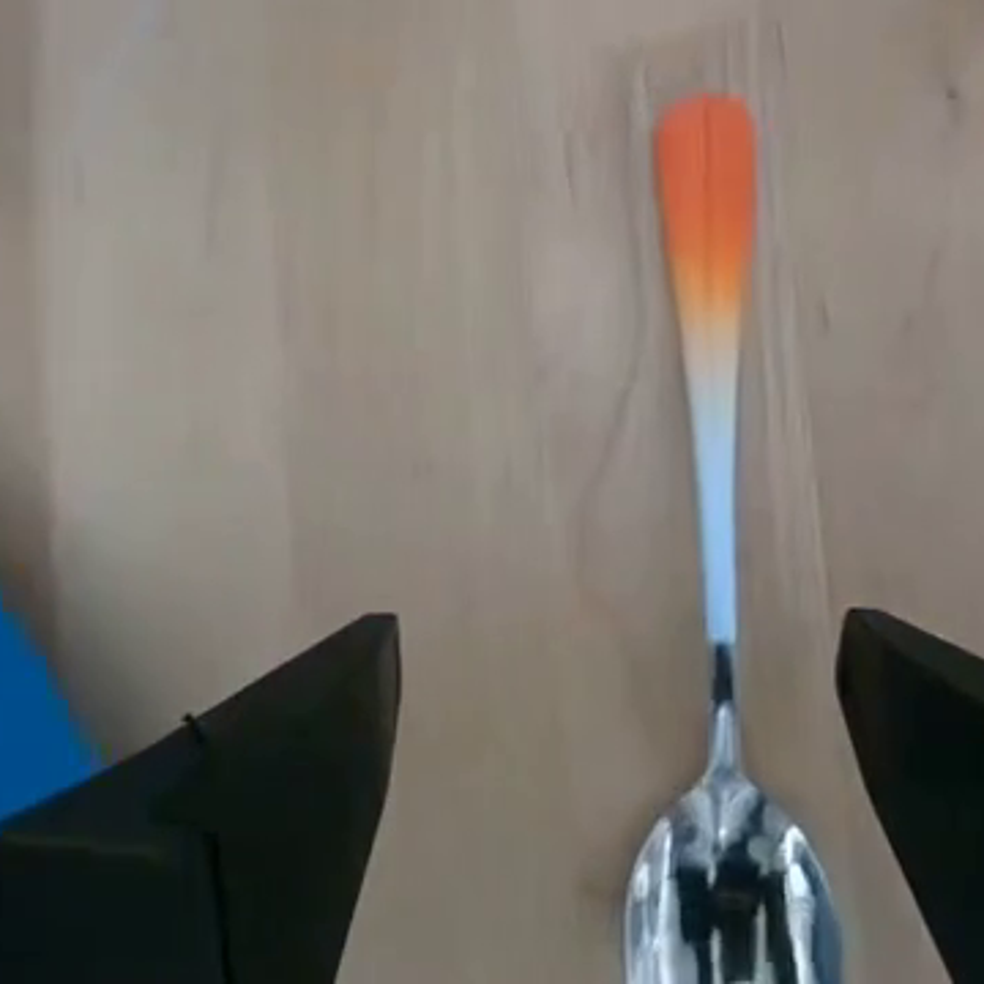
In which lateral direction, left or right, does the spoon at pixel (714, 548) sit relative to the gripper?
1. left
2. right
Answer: 2
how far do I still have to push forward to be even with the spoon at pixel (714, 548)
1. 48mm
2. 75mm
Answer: 1
